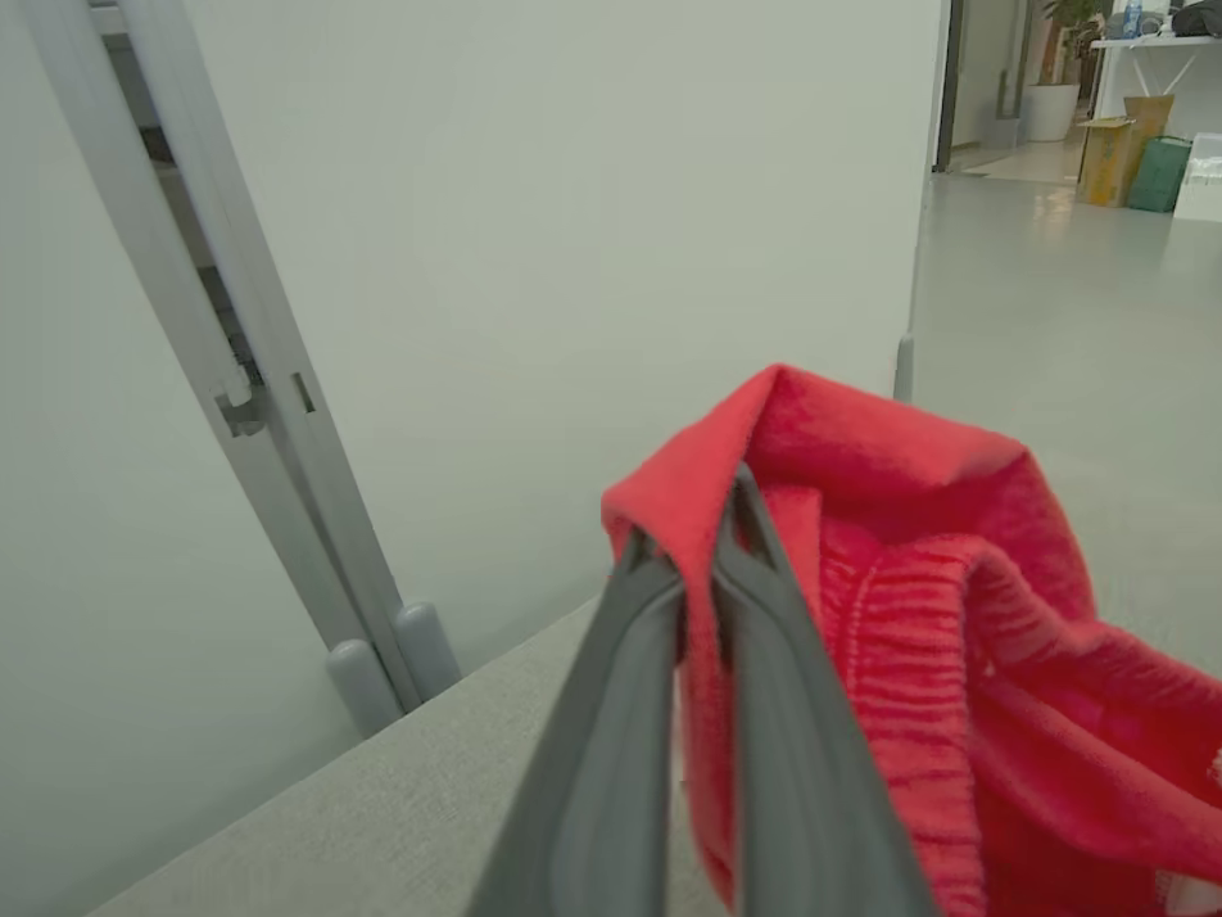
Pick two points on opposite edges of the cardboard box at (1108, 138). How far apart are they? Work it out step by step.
Physical span ≈ 29.4 cm
Opposite edges: (1081, 124), (1140, 155)
Apparent span = √((1140 − 1081)² + (155 − 124)²) = 67 px
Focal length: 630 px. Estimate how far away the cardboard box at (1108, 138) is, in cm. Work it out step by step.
Distance = focal length × physical span / apparent span = 630 × 29.4 / 67 = 276.4 cm
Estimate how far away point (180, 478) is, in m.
0.458
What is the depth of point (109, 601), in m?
0.449
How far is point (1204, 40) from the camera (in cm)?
239.2
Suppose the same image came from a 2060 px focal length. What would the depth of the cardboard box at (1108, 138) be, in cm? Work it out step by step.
Distance = focal length × physical span / apparent span = 2060 × 29.4 / 67 = 903.9 cm
